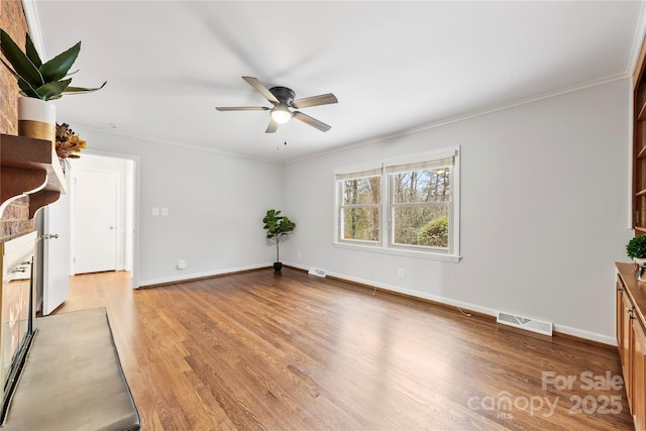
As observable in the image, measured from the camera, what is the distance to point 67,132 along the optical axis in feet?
5.51

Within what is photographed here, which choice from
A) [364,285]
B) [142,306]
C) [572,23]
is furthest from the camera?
[364,285]

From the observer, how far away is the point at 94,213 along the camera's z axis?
5.27 meters

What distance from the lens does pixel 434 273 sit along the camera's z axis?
359 centimetres

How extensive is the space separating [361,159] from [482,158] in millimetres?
1871

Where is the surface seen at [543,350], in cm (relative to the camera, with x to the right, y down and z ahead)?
(193, 118, 237)

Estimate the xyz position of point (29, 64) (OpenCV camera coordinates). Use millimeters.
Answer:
(-1024, -529, 947)

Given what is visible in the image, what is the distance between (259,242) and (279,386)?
403 cm

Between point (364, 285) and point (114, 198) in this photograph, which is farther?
point (114, 198)

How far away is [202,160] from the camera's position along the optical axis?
15.9 ft

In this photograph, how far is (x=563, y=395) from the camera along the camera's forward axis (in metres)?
1.81

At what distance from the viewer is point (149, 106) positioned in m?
3.06

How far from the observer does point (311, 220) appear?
17.8ft

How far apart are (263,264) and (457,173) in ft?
13.5

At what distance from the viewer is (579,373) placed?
2029 millimetres

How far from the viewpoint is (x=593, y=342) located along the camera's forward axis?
2475mm

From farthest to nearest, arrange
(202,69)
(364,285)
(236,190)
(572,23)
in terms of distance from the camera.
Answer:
(236,190)
(364,285)
(202,69)
(572,23)

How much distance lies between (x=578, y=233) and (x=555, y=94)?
1.37m

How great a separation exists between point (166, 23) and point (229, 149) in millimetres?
3272

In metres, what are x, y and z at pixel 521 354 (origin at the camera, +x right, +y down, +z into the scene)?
(1.68, 1.18, 2.29)

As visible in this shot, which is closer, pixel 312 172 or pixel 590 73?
pixel 590 73

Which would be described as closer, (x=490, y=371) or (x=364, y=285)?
(x=490, y=371)

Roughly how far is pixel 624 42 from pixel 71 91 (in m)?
3.35
